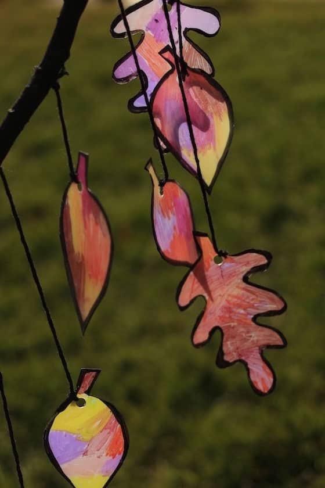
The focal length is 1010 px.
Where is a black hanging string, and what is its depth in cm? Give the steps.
Position in the image: (64, 131)
Opposite edges: (56, 81), (75, 182)
Size in pixels = √((75 − 56)² + (182 − 81)²) = 103 px
Real size ≈ 5.7 cm
Distance = focal length × real size ÷ size in pixels = 1010 × 5.7 ÷ 103 = 55.9 cm
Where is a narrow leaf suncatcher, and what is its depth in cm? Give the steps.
Position in the image: (86, 244)
Opposite edges: (80, 152), (84, 332)
Size in pixels = √((84 − 80)² + (332 − 152)²) = 180 px
Real size ≈ 10.3 cm
Distance = focal length × real size ÷ size in pixels = 1010 × 10.3 ÷ 180 = 57.8 cm
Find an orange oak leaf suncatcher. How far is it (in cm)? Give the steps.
Position in the image: (234, 309)
Opposite edges: (203, 234), (269, 392)
Size in pixels = √((269 − 203)² + (392 − 234)²) = 171 px
Real size ≈ 10.2 cm
Distance = focal length × real size ÷ size in pixels = 1010 × 10.2 ÷ 171 = 60.2 cm
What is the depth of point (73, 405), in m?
0.578
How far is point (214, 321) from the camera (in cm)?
60.8
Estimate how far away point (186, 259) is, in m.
0.608
